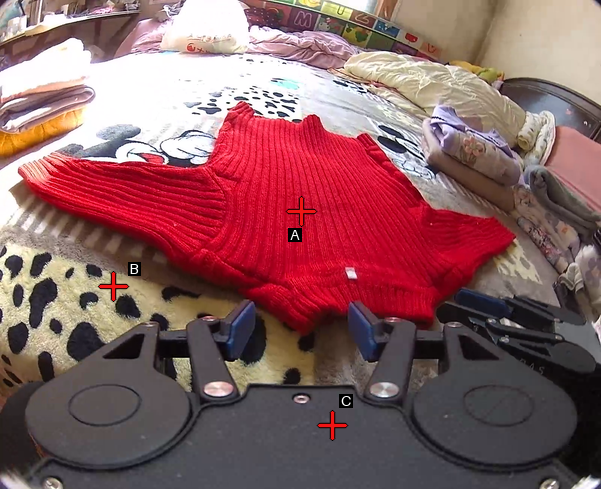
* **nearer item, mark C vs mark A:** mark C
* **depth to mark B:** 6.9 inches
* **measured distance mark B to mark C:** 7.6 inches
